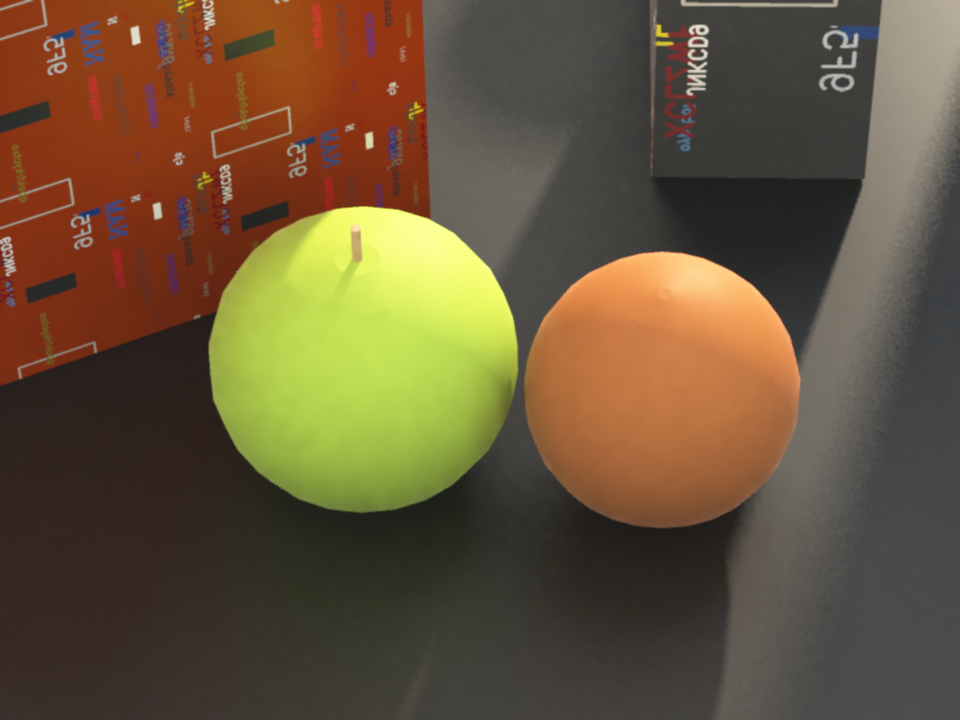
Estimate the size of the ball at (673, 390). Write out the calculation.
Actual span ≈ 6.5 cm
Endpoints: (525, 378), (798, 401)
Apparent span = √((798 − 525)² + (401 − 378)²) = 274 px
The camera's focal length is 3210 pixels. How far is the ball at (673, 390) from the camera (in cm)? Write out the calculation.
Depth = focal length × actual span / apparent span = 3210 × 6.5 / 274 = 76.1 cm
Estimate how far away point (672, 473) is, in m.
0.75
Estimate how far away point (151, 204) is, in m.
0.81
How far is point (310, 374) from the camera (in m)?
0.75
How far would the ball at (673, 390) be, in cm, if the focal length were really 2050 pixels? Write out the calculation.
Depth = focal length × actual span / apparent span = 2050 × 6.5 / 274 = 48.6 cm
